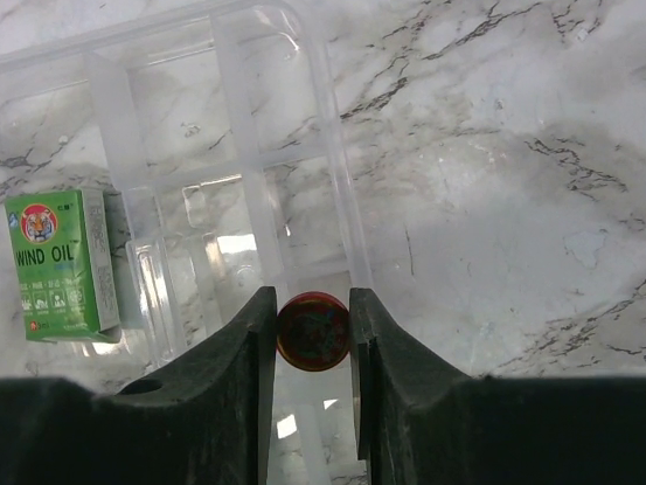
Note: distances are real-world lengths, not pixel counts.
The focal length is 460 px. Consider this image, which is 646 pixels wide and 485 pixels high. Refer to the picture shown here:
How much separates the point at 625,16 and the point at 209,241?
185mm

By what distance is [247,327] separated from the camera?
0.105 m

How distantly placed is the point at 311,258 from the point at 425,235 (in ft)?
0.156

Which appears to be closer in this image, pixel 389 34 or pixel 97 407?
pixel 97 407

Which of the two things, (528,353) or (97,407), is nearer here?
(97,407)

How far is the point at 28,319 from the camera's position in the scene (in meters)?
0.182

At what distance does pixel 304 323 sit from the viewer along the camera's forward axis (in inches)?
5.54

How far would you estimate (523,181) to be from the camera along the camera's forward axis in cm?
17.8

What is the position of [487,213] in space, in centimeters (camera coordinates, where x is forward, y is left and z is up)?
(18.0, -6.5, 1.2)

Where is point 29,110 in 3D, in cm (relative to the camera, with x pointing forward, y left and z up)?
(20.0, 12.7, 5.7)

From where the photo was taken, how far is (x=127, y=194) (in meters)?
0.197

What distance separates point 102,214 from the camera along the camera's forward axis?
7.47 inches

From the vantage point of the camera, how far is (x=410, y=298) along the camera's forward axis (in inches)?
7.34

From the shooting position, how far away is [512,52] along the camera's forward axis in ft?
0.573

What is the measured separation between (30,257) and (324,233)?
11.4 cm

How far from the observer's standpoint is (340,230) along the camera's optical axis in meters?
0.188

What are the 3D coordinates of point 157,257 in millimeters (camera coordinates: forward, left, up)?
(198, 71, -6)

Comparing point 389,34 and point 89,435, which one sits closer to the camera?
point 89,435

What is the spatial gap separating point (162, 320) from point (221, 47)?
0.385 feet

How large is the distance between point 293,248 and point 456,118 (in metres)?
0.083

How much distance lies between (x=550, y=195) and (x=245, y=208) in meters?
0.122
